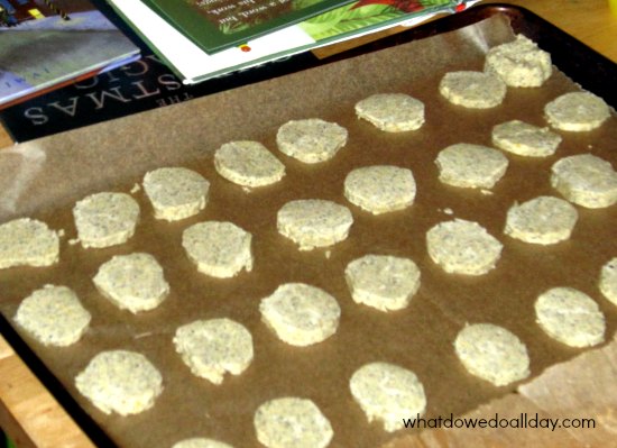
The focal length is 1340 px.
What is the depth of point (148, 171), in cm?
78.0
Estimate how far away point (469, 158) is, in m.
0.792
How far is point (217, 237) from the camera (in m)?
0.739
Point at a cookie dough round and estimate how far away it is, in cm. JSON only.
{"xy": [120, 382], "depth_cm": 66.2}
